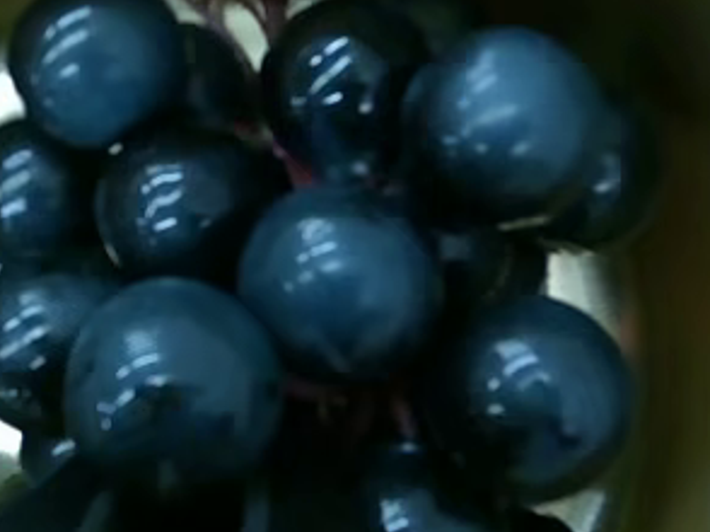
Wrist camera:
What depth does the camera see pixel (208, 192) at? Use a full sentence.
Seen from the camera, pixel (208, 192) lies at a depth of 10.3 centimetres.
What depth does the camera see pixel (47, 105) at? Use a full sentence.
Seen from the camera, pixel (47, 105) lies at a depth of 10.5 centimetres.
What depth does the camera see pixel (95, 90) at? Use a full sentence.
Seen from the camera, pixel (95, 90) lies at a depth of 10.4 centimetres.
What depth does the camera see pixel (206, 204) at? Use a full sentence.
Seen from the camera, pixel (206, 204) lies at a depth of 10.3 centimetres.
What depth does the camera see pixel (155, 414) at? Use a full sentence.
Seen from the camera, pixel (155, 414) lies at a depth of 8.7 centimetres.
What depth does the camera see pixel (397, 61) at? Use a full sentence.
Seen from the camera, pixel (397, 61) lies at a depth of 10.6 centimetres.
